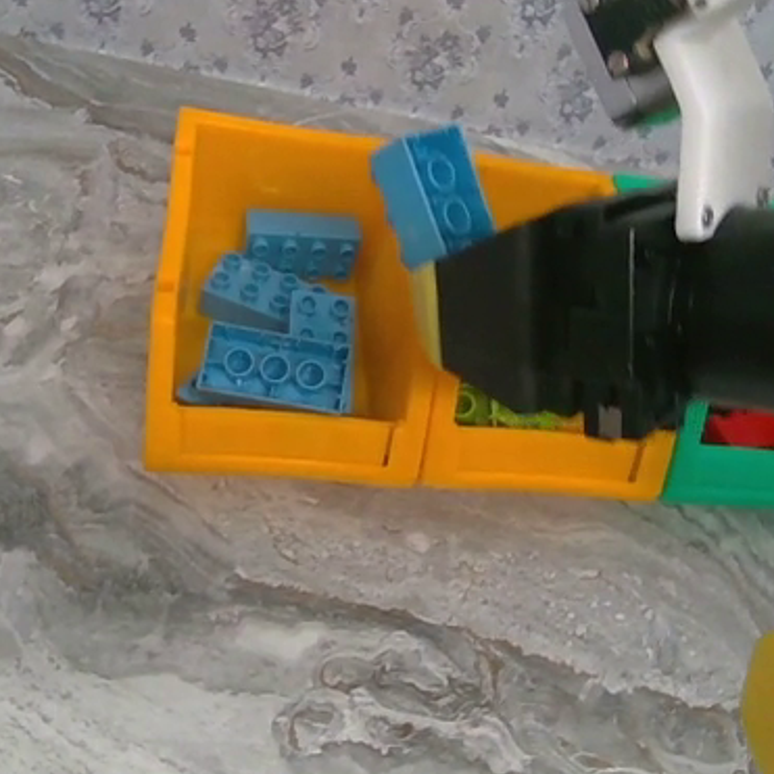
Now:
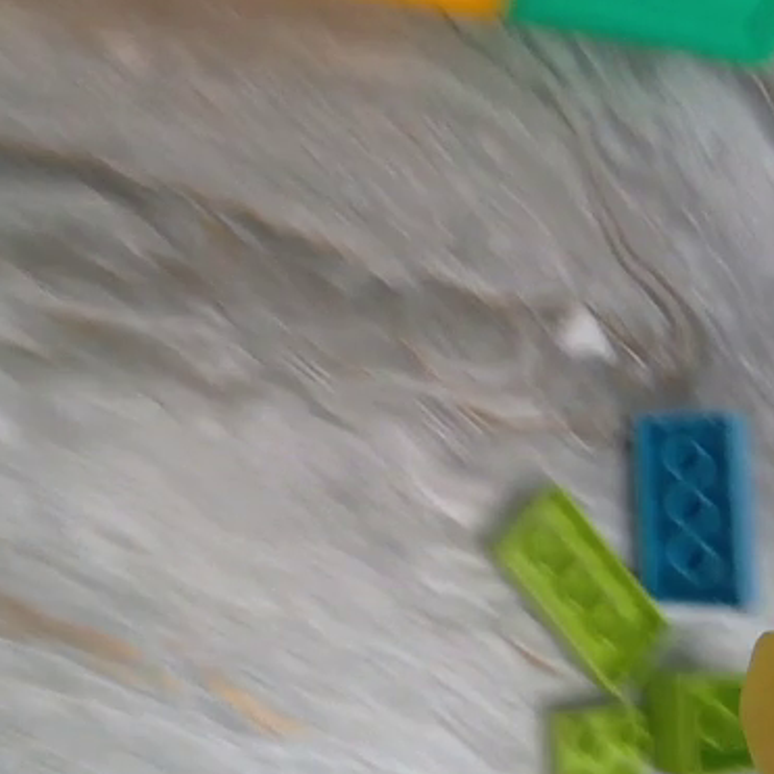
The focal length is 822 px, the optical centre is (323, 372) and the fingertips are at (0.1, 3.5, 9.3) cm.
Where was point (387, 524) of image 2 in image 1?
out of view
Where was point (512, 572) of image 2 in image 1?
out of view
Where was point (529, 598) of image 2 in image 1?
out of view
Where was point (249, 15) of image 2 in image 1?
[493, 512]
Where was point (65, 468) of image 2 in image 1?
out of view
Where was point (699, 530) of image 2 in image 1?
out of view
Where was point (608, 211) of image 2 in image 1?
[773, 630]
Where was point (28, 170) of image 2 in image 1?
[366, 621]
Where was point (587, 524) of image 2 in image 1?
out of view
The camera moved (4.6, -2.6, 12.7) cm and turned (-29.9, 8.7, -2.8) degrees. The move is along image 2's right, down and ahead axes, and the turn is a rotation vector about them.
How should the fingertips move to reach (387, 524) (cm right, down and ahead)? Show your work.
In image 1: out of view, so can't triangulate
Depth ≈ 25.5 cm
Right of the camera = (x - centre x) · depth / focal length = (387 - 323) · 25.5 / 822 = 2.0 cm
Down from the camera = (y - centre y) · depth / focal length = (524 - 372) · 25.5 / 822 = 4.7 cm
From the fingertips = (right, down, depth) - fingertips = (2.0, 4.7, 25.5) - (0.1, 3.5, 9.3) = (1.9, 1.2, 16.2) cm
Between the fingers? no
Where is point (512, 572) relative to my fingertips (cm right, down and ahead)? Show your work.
In image 1: out of view, so can't triangulate
Depth ≈ 25.6 cm
Right of the camera = (x - centre x) · depth / focal length = (512 - 323) · 25.6 / 822 = 5.9 cm
Down from the camera = (y - centre y) · depth / focal length = (572 - 372) · 25.6 / 822 = 6.2 cm
From the fingertips = (right, down, depth) - fingertips = (5.9, 6.2, 25.6) - (0.1, 3.5, 9.3) = (5.8, 2.7, 16.3) cm
Between the fingers? no
